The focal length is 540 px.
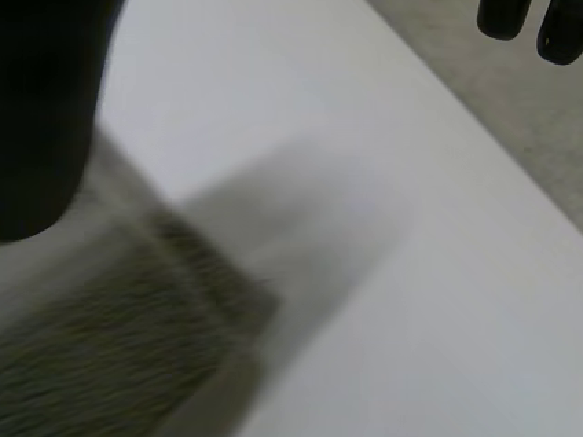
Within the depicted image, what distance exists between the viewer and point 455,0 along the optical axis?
1.759 feet

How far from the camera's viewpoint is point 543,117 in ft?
1.761

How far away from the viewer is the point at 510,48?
527 millimetres

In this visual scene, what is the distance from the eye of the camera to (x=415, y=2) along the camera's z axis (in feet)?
1.835

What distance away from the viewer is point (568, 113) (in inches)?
20.54

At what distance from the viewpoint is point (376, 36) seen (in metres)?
0.552

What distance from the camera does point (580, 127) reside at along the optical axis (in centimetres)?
52.1

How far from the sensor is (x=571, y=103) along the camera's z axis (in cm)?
51.7

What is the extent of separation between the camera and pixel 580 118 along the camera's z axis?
1.700ft

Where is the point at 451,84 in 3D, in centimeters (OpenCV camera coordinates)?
(17.6, -14.7, 57.4)
